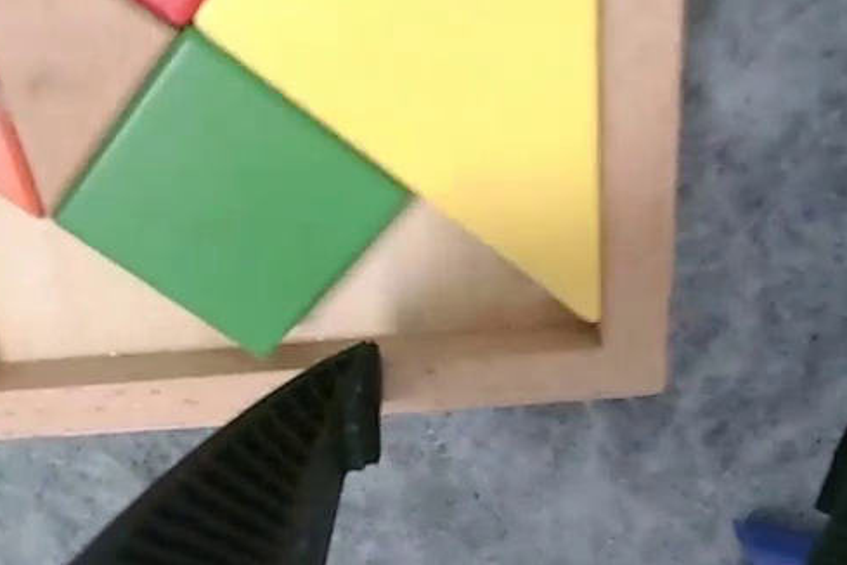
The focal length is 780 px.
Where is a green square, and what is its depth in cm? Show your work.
Pixel: (227, 188)
Edges: (120, 122), (333, 283)
Apparent span = √((333 - 120)² + (283 - 122)²) = 267 px
Actual span ≈ 3.7 cm
Distance from the camera = focal length × actual span / apparent span = 780 × 3.7 / 267 = 10.8 cm
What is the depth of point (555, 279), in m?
0.117
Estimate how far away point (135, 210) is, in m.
0.113
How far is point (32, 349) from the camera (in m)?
0.128
